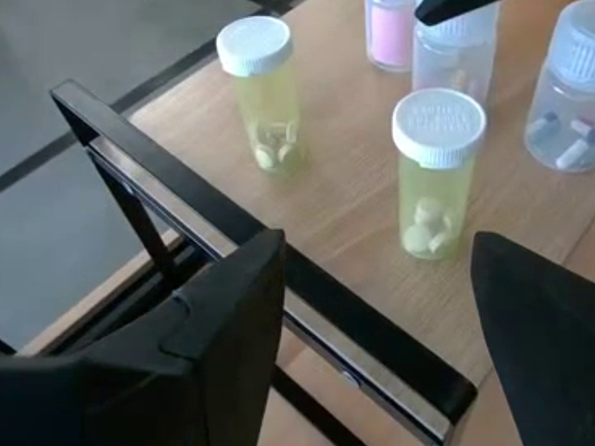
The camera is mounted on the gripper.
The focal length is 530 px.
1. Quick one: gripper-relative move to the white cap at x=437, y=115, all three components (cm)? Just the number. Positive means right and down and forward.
+1.7, -1.7, +5.1
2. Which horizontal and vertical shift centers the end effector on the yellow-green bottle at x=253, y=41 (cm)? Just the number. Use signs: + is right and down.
-4.2, -3.4
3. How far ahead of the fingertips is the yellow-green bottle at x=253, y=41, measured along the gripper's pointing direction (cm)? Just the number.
9.3
